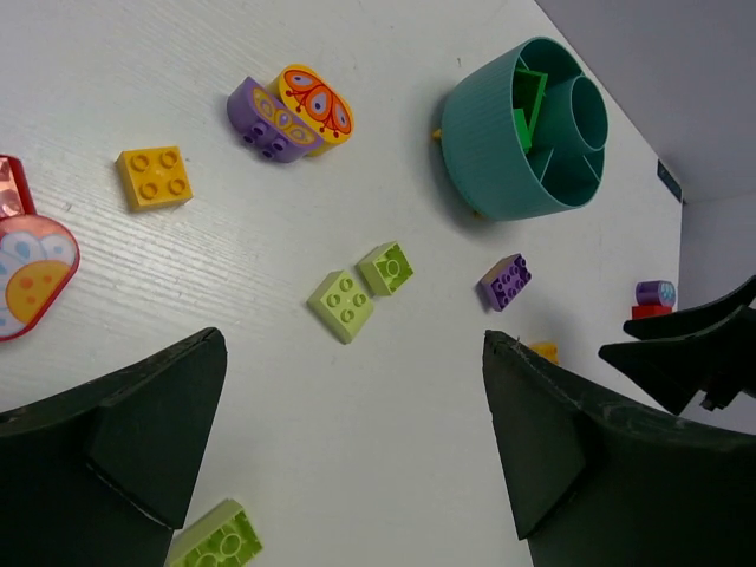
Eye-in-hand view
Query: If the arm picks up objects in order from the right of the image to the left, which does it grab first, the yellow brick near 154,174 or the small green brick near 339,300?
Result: the small green brick
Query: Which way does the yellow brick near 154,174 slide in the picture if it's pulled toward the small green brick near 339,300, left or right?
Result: right
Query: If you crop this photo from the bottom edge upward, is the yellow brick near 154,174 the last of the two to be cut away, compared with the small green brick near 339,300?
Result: yes
